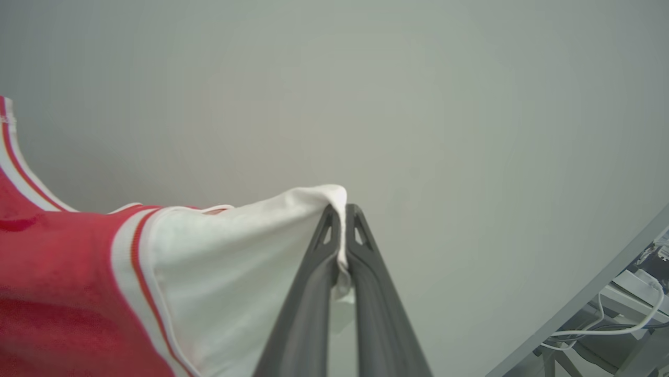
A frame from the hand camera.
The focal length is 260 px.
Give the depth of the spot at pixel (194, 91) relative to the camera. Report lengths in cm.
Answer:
I'd say 32.9 cm.
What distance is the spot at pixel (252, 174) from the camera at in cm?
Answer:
Its depth is about 36.0 cm.
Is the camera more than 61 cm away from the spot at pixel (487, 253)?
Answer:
Nope
